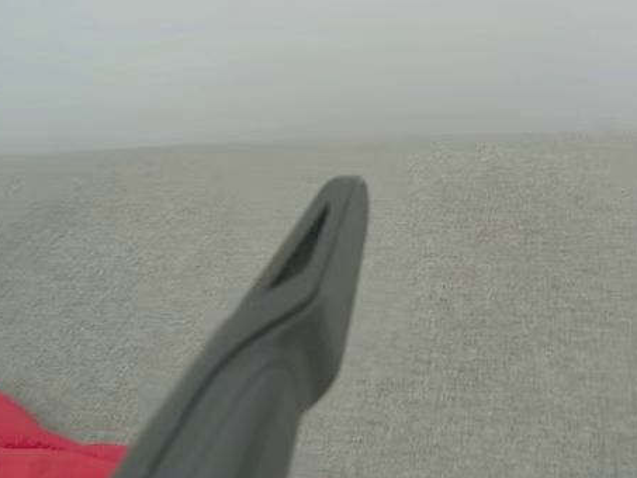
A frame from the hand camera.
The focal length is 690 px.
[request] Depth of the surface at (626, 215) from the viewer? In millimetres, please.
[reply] 353 mm
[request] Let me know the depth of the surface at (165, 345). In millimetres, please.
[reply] 367 mm
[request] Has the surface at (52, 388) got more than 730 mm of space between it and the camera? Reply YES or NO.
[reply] NO
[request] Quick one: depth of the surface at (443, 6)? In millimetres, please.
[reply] 599 mm
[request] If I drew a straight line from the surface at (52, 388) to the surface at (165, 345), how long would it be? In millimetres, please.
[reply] 52 mm
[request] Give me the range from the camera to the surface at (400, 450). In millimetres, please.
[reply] 278 mm
